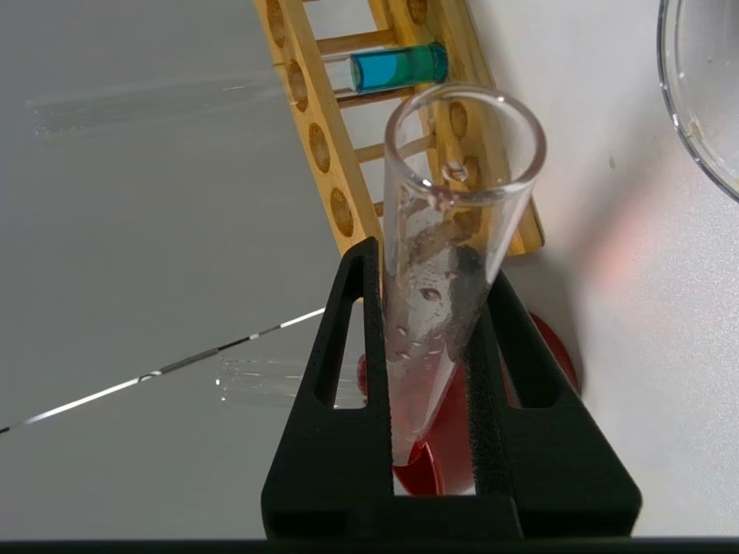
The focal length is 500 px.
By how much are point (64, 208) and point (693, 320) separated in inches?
15.83

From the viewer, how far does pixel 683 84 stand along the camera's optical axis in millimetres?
118

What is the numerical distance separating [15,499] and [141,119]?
29.3cm

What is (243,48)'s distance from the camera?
0.416 meters

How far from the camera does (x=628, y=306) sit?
0.203 metres

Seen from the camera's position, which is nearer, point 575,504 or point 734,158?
point 575,504

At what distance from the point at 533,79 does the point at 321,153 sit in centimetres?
9.8

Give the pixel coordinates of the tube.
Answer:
(462,155)

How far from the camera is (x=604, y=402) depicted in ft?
0.769

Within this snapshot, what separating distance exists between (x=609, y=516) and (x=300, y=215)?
382 mm

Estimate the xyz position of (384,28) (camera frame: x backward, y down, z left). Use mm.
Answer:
(-273, -138, -8)

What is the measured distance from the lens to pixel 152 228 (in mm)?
390

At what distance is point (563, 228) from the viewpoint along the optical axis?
222 millimetres

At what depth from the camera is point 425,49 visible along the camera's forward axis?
0.234 m

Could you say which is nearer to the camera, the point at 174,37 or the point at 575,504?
the point at 575,504

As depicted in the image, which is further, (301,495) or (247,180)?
(247,180)

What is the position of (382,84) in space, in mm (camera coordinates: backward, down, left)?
(-226, -88, -6)

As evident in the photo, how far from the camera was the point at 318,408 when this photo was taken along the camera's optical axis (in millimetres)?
83
